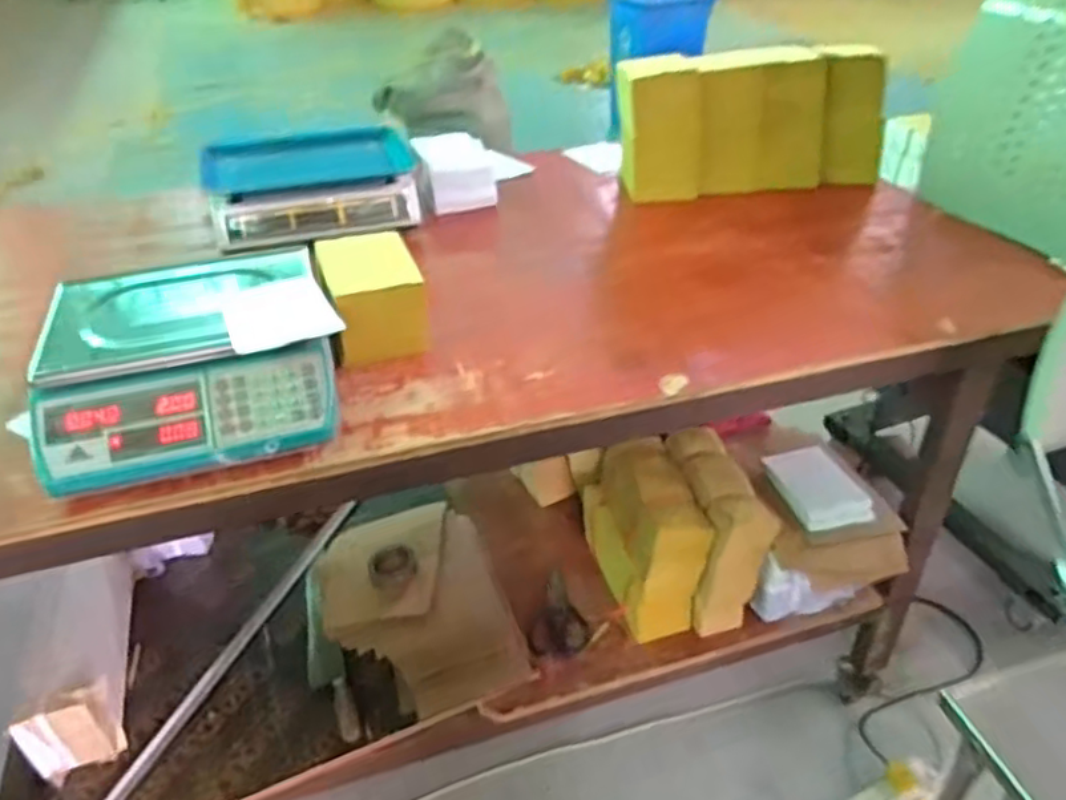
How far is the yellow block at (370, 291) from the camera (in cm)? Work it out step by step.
Opposite edges: (361, 235), (389, 360)
Real size: about 16.5 cm
Size in pixels = sqrt((389 - 361)^2 + (360 - 235)^2) = 128 px
Focal length: about 790 px
Distance from the camera = focal length * real size / size in pixels = 790 * 16.5 / 128 = 101.8 cm
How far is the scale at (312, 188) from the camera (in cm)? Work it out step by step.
Opposite edges: (202, 191), (418, 162)
Real size: about 35.7 cm
Size in pixels = sqrt((418 - 202)^2 + (191 - 162)^2) = 218 px
Distance from the camera = focal length * real size / size in pixels = 790 * 35.7 / 218 = 129.4 cm
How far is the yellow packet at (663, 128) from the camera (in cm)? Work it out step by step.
Opposite edges: (657, 55), (664, 201)
Real size: about 25.7 cm
Size in pixels = sqrt((664 - 657)^2 + (201 - 55)^2) = 146 px
Distance from the camera = focal length * real size / size in pixels = 790 * 25.7 / 146 = 139.1 cm
